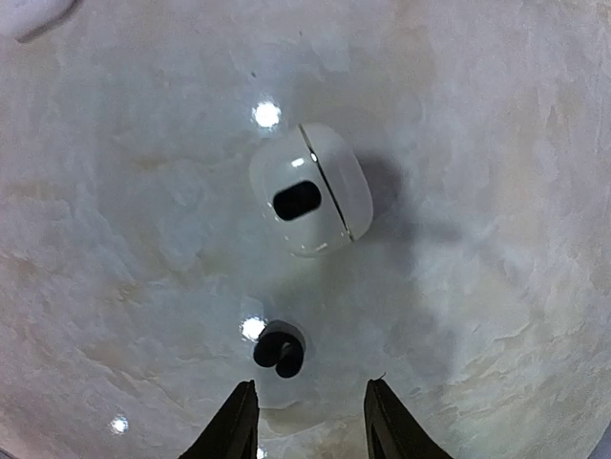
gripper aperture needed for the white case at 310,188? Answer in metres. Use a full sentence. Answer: Side to side, the width of the white case at 310,188 is about 0.044 metres.
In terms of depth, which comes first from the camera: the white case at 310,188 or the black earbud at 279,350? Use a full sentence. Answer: Measured from the camera, the closer of the white case at 310,188 and the black earbud at 279,350 is the white case.
